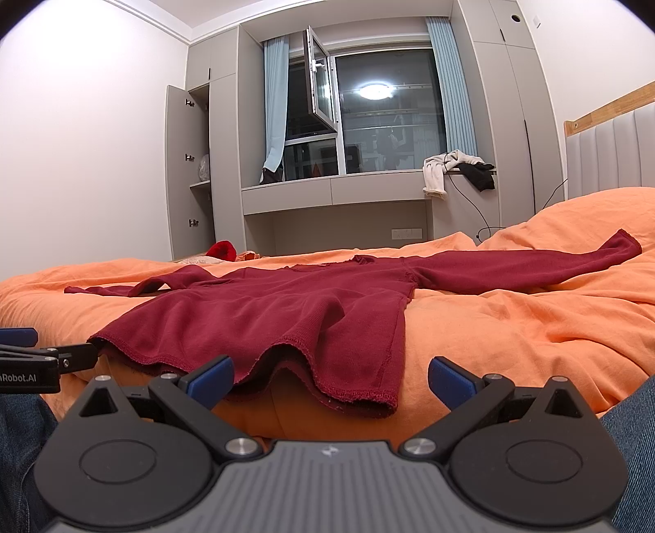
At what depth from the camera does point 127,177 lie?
1652 millimetres

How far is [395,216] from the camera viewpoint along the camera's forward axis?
2.426 metres

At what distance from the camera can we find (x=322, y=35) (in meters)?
2.167

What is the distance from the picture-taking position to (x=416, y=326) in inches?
10.29

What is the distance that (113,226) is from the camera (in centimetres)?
157.7

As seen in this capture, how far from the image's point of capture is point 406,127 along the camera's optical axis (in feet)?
8.363

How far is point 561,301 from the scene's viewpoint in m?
0.295

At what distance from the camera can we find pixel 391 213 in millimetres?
2428

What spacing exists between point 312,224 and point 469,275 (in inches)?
87.24

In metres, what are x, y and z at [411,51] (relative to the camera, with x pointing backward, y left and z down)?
(-2.275, -0.790, -2.331)

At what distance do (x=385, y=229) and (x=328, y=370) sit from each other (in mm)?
2351

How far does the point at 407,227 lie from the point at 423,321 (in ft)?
7.457

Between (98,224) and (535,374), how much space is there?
2.107 m

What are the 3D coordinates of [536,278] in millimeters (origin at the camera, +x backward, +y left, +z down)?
(-396, -320, -13)

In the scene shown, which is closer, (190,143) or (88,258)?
(88,258)

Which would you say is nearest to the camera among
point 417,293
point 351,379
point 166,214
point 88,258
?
point 351,379

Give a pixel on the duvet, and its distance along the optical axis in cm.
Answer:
[512,328], 24.1 cm

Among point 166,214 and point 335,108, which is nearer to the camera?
point 166,214
